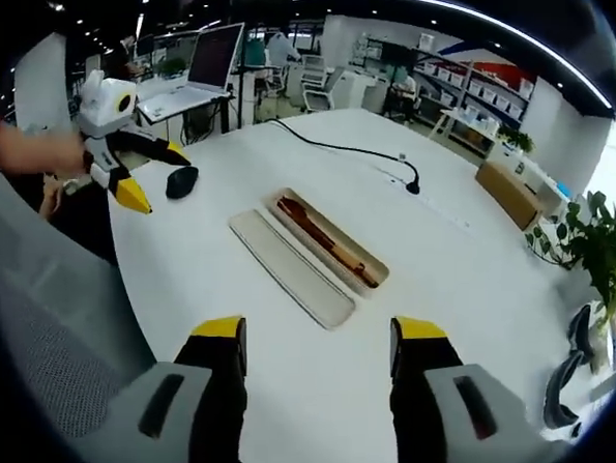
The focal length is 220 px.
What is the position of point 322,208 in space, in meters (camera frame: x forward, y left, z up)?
(0.406, -0.027, 0.043)

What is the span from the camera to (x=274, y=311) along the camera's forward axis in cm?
25.9

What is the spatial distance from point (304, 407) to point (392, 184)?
19.39 inches

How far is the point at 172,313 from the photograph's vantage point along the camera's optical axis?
9.02 inches

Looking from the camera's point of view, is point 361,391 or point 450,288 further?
point 450,288

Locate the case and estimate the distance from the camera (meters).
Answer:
(331, 239), 0.333 meters

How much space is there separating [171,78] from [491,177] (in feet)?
10.55

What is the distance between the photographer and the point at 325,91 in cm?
231.2

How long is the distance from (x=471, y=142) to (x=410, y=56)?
245.8 centimetres

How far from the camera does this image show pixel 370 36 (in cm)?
400.8

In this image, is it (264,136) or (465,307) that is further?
(264,136)

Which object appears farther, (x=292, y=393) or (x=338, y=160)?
(x=338, y=160)

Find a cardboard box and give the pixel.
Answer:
[509, 193]

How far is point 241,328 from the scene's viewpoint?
93 millimetres

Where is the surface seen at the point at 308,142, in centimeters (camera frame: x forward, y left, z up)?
(60.6, 0.1, 26.2)

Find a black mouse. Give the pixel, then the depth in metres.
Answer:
(181, 181), 0.378 metres

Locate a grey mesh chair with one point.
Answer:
(44, 322)

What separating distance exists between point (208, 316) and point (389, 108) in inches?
194.75

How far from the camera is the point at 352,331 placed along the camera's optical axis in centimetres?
25.0

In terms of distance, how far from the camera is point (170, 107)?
0.47 m

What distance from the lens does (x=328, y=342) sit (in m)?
0.24
